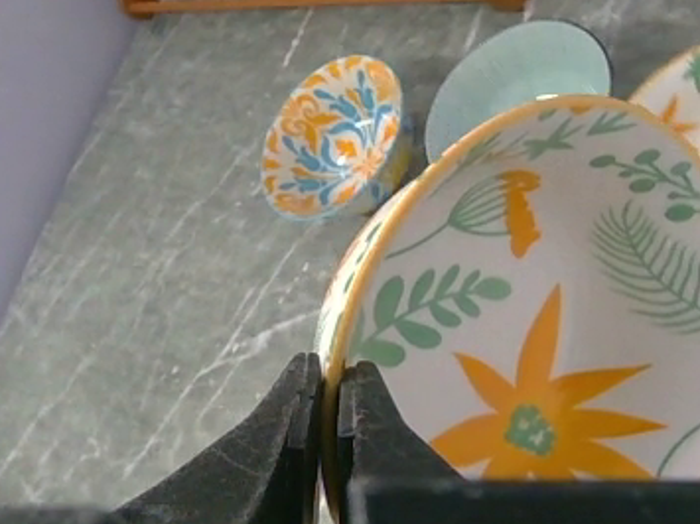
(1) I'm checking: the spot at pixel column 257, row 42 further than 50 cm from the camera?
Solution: Yes
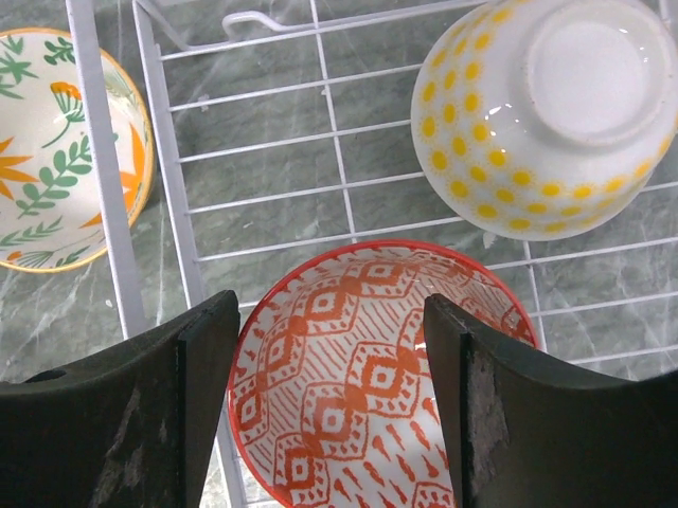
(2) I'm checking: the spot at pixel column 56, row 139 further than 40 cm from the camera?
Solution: No
